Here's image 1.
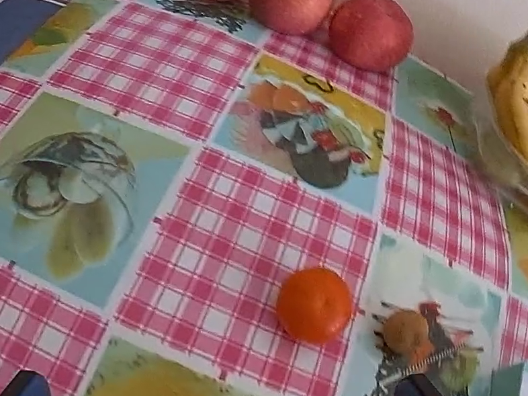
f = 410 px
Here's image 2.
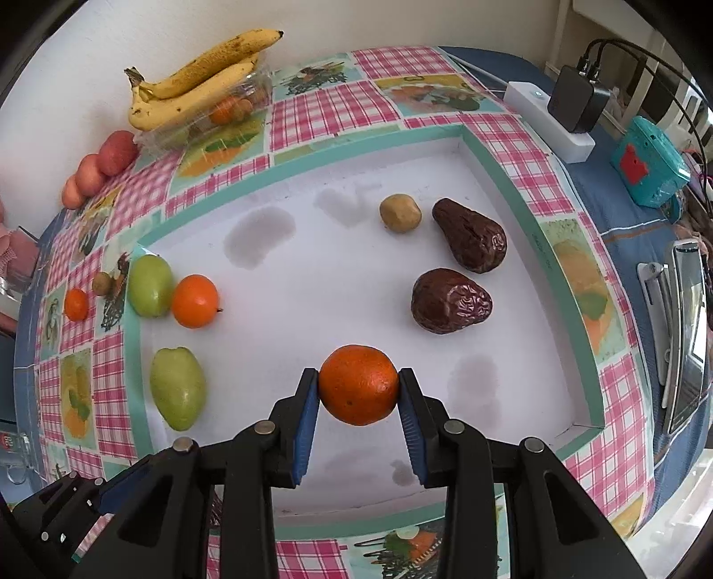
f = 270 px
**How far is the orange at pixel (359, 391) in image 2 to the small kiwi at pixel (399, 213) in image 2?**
10.6 cm.

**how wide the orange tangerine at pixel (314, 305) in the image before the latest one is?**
4.0 cm.

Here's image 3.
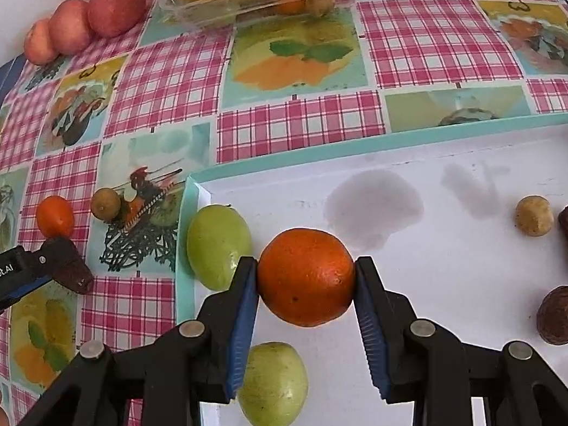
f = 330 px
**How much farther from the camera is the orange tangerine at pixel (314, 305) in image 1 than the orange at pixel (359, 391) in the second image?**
8.8 cm.

